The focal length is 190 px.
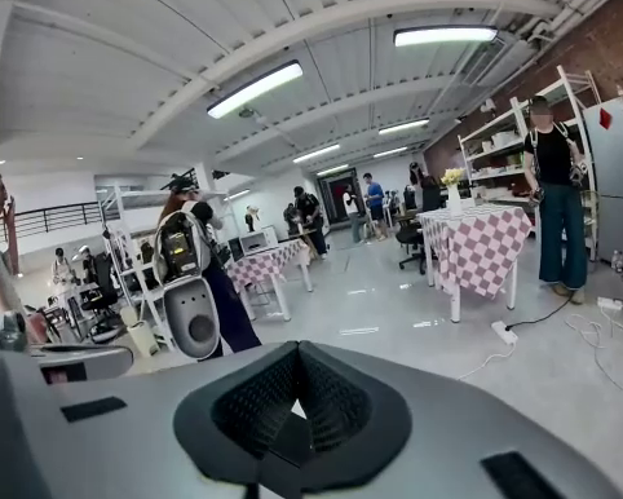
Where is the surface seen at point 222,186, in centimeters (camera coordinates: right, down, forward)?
(-250.3, -179.5, 508.9)

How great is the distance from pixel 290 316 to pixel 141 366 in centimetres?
175.2

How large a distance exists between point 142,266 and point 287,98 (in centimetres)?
305.7

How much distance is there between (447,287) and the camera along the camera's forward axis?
119.2 cm

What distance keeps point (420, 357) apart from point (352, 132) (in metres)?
4.943

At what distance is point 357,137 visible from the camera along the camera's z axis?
179.02 inches

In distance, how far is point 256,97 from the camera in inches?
91.57

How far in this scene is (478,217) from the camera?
1044 mm

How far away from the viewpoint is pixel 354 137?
4551 millimetres

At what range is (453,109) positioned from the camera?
3.577 metres

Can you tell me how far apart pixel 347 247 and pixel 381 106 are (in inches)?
126.21

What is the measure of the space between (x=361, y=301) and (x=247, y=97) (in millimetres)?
2552

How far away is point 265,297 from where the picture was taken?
2788 mm

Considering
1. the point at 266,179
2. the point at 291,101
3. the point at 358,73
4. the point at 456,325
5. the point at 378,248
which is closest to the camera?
the point at 456,325

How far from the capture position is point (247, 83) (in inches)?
62.84

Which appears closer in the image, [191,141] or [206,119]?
[206,119]

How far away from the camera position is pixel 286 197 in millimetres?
5024

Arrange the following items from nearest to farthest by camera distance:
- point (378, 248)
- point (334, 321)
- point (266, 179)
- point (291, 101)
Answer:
point (334, 321) → point (291, 101) → point (378, 248) → point (266, 179)

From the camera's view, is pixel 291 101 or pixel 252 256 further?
pixel 291 101

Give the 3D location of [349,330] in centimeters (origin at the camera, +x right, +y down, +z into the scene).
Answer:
(33.2, 69.4, 159.6)

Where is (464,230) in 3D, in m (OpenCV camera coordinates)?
(0.991, -0.121, 1.089)

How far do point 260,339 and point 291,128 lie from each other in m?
3.469

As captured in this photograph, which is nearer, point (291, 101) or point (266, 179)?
point (291, 101)
